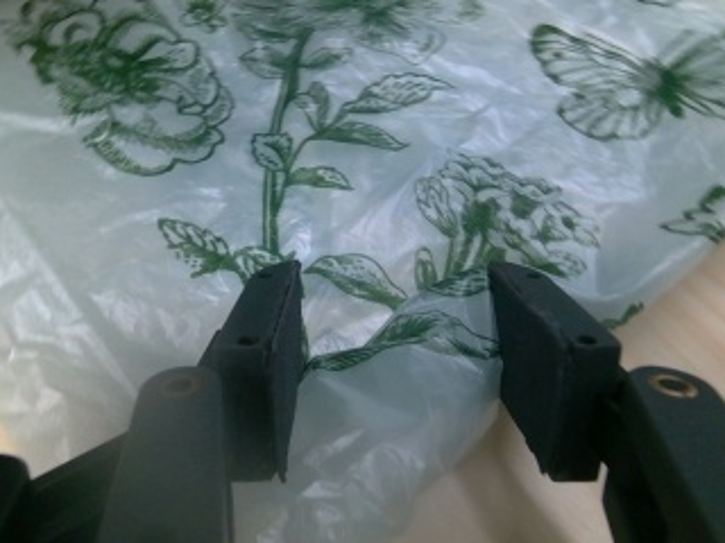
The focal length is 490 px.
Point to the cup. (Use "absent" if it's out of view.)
absent
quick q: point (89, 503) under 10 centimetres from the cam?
yes
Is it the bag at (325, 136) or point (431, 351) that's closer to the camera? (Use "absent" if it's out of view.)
point (431, 351)
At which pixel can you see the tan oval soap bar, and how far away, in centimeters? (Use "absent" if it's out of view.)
absent
